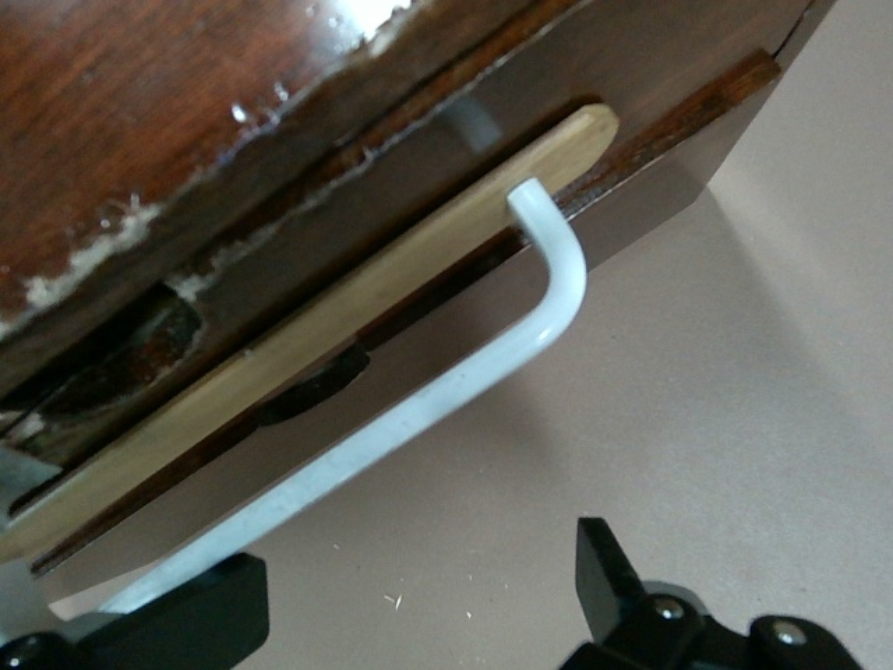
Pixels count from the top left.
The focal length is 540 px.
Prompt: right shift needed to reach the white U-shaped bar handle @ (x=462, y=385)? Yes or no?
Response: Yes.

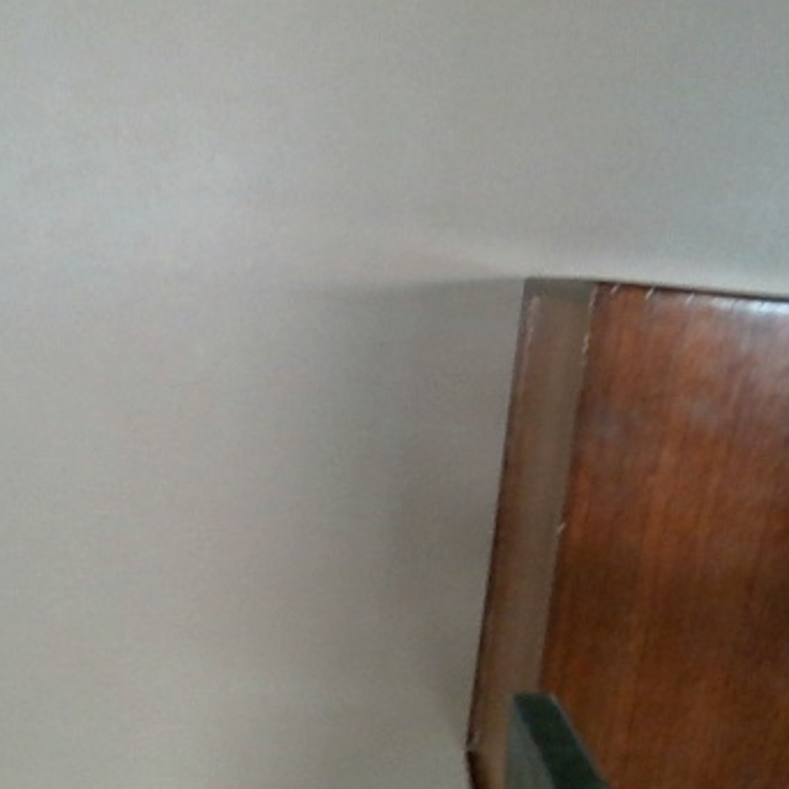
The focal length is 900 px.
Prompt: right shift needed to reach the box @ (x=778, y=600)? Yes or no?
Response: Yes.

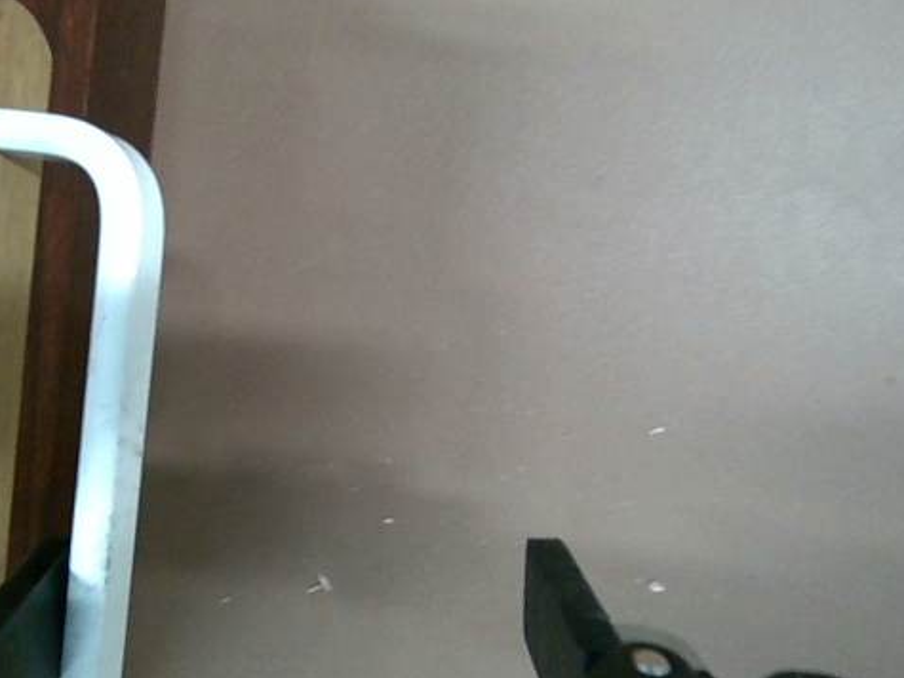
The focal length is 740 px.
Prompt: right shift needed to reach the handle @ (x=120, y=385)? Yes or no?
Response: No.

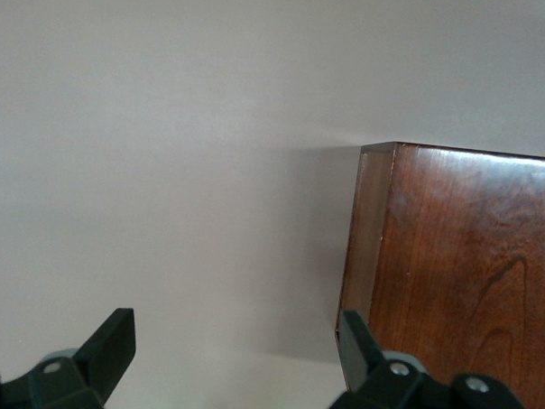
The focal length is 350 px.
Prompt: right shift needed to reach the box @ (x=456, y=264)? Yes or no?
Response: Yes.

